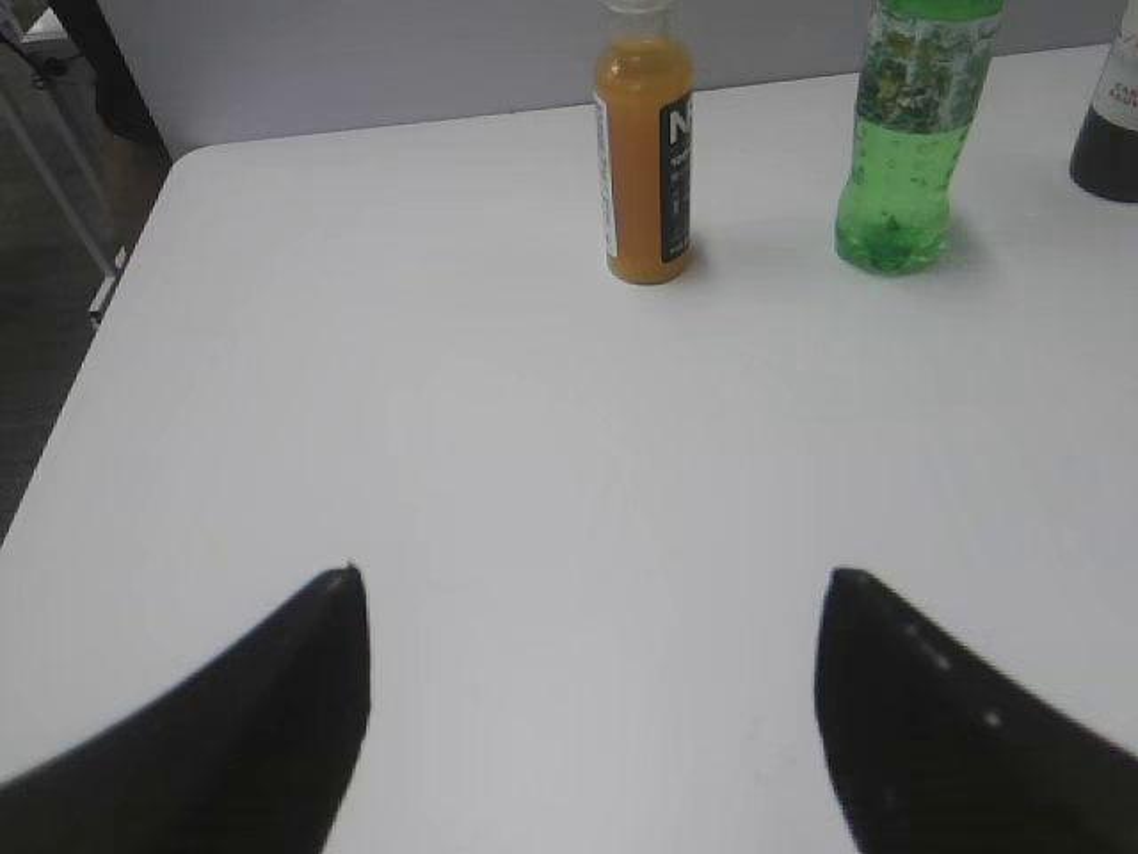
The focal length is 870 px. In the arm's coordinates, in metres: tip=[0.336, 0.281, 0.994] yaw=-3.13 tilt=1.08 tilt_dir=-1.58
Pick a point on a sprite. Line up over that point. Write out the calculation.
Sprite: at (930, 45)
Going straight down, the gripper lands: below the picture
Gap right in the picture ≈ 0.148 m
Gap up in the picture ≈ 0.305 m
Picture right, in the arm's axes = (cos(yaw), sin(yaw)) = (cos(-3.13), sin(-3.13)) = (-1.000, -0.012)
Picture up, in the arm's axes = (-sin(yaw), cos(yaw)) = (0.012, -1.000)
Move = gap right × picture right + gap up × picture up = 0.148 × (-1.000, -0.012) + 0.305 × (0.012, -1.000) = (-0.144, -0.307) m
Goal = tip + move = (0.336, 0.281) + (-0.144, -0.307) = (0.192, -0.026) m
Length of the move = √((-0.144)² + (-0.307)²) = 0.339 m
Already lined up (within 0.02 m)? 0.339 ≥ 0.02, so no
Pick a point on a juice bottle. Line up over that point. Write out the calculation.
Juice bottle: at (646, 75)
Going straight down, the gripper lands: below the picture
Gap right in the picture ≈ 0.031 m
Gap up in the picture ≈ 0.322 m
Picture right, in the arm's axes = (cos(yaw), sin(yaw)) = (cos(-3.13), sin(-3.13)) = (-1.000, -0.012)
Picture up, in the arm's axes = (-sin(yaw), cos(yaw)) = (0.012, -1.000)
Move = gap right × picture right + gap up × picture up = 0.031 × (-1.000, -0.012) + 0.322 × (0.012, -1.000) = (-0.027, -0.322) m
Goal = tip + move = (0.336, 0.281) + (-0.027, -0.322) = (0.309, -0.041) m
Length of the move = √((-0.027)² + (-0.322)²) = 0.323 m
Already lined up (within 0.02 m)? 0.323 ≥ 0.02, so no
